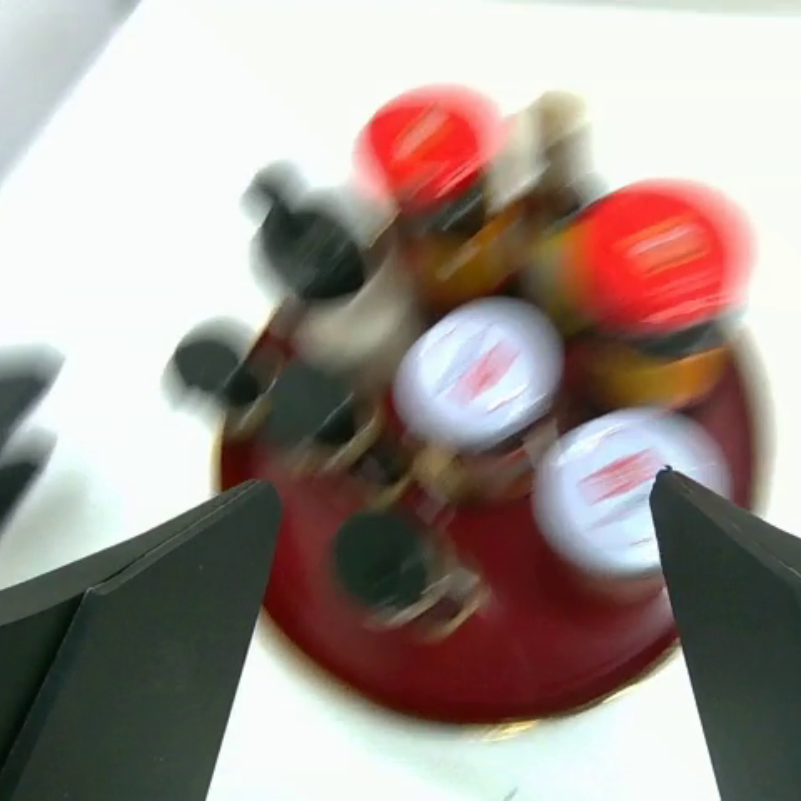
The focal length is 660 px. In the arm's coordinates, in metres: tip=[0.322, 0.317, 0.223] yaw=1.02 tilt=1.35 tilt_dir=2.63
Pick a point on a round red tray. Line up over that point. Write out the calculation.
Round red tray: at (546, 651)
Spot straight below the gripper: (552, 626)
Error right in the image ≈ -0.003 m
Error up in the image ≈ -0.012 m
Image right, in the arm's axes = (cos(yaw), sin(yaw)) = (cos(1.02), sin(1.02)) = (0.523, 0.852)
Image up, in the arm's axes = (-sin(yaw), cos(yaw)) = (-0.852, 0.523)
Move = error right × image right + error up × image up = -0.003 × (0.523, 0.852) + (-0.012) × (-0.852, 0.523) = (0.009, -0.009) m
New position = tip + move = (0.322, 0.317) + (0.009, -0.009) = (0.331, 0.308) m
Length of the move = √(0.009² + (-0.009)²) = 0.013 m
Already lined up (within 0.02 m)? 0.013 < 0.02, so yes
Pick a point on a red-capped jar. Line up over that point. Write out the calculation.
Red-capped jar: at (658, 266)
Spot straight below the gripper: (552, 626)
Error right in the image ≈ 0.059 m
Error up in the image ≈ 0.103 m
Image right, in the arm's axes = (cos(yaw), sin(yaw)) = (cos(1.02), sin(1.02)) = (0.523, 0.852)
Image up, in the arm's axes = (-sin(yaw), cos(yaw)) = (-0.852, 0.523)
Move = error right × image right + error up × image up = 0.059 × (0.523, 0.852) + 0.103 × (-0.852, 0.523) = (-0.057, 0.104) m
New position = tip + move = (0.322, 0.317) + (-0.057, 0.104) = (0.265, 0.421) m
Length of the move = √((-0.057)² + 0.104²) = 0.119 m
Already lined up (within 0.02 m)? 0.119 ≥ 0.02, so no
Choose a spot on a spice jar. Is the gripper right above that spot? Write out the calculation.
Spice jar: at (476, 384)
Spot straight below the gripper: (552, 626)
Error right in the image ≈ -0.018 m
Error up in the image ≈ 0.084 m
Image right, in the arm's axes = (cos(yaw), sin(yaw)) = (cos(1.02), sin(1.02)) = (0.523, 0.852)
Image up, in the arm's axes = (-sin(yaw), cos(yaw)) = (-0.852, 0.523)
Move = error right × image right + error up × image up = -0.018 × (0.523, 0.852) + 0.084 × (-0.852, 0.523) = (-0.081, 0.029) m
New position = tip + move = (0.322, 0.317) + (-0.081, 0.029) = (0.241, 0.346) m
Length of the move = √((-0.081)² + 0.029²) = 0.086 m
Lined up (within 0.02 m)? 0.086 ≥ 0.02, so no
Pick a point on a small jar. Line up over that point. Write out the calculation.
Small jar: at (594, 476)
Spot straight below the gripper: (552, 626)
Error right in the image ≈ 0.028 m
Error up in the image ≈ 0.040 m
Image right, in the arm's axes = (cos(yaw), sin(yaw)) = (cos(1.02), sin(1.02)) = (0.523, 0.852)
Image up, in the arm's axes = (-sin(yaw), cos(yaw)) = (-0.852, 0.523)
Move = error right × image right + error up × image up = 0.028 × (0.523, 0.852) + 0.040 × (-0.852, 0.523) = (-0.019, 0.045) m
New position = tip + move = (0.322, 0.317) + (-0.019, 0.045) = (0.303, 0.362) m
Length of the move = √((-0.019)² + 0.045²) = 0.049 m
Already lined up (within 0.02 m)? 0.049 ≥ 0.02, so no
